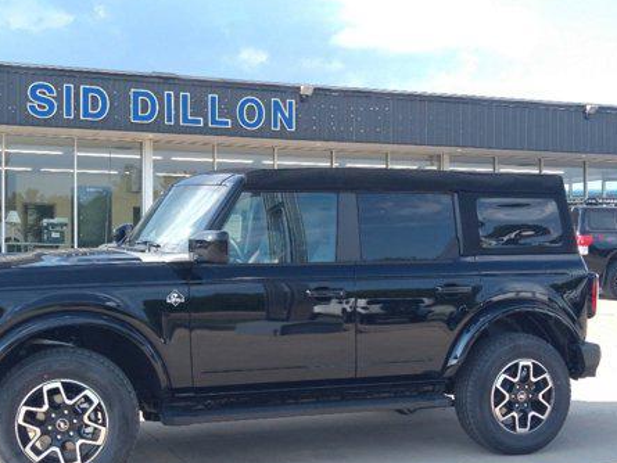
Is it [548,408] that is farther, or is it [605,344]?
[605,344]

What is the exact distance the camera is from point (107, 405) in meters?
4.91

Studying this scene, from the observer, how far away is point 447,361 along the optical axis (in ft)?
19.2

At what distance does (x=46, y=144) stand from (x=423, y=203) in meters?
14.5

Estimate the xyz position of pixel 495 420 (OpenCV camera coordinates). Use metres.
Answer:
(1.23, 1.25, 5.91)

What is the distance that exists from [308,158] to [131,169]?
449 centimetres

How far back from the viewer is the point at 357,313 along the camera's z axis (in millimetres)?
5601

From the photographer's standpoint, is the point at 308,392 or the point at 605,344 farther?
the point at 605,344

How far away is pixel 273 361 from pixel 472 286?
1471 millimetres

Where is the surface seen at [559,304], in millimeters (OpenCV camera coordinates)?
(1707, 497, 6173)

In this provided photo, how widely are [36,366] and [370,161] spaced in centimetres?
1812

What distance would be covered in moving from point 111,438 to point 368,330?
173 centimetres

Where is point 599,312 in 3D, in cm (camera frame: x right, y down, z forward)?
(491, 137, 1534)

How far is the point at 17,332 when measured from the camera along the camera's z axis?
4815 millimetres

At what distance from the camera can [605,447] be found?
6287mm

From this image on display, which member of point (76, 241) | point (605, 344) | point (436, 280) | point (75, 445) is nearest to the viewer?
point (75, 445)

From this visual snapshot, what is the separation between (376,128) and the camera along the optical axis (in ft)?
67.1

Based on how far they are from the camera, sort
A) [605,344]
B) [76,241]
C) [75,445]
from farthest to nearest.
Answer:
[76,241]
[605,344]
[75,445]

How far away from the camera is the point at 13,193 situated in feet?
61.2

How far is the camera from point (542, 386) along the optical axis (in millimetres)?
6083

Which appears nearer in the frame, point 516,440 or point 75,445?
point 75,445

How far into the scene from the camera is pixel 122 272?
5098 millimetres

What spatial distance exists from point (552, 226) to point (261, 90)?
1359cm
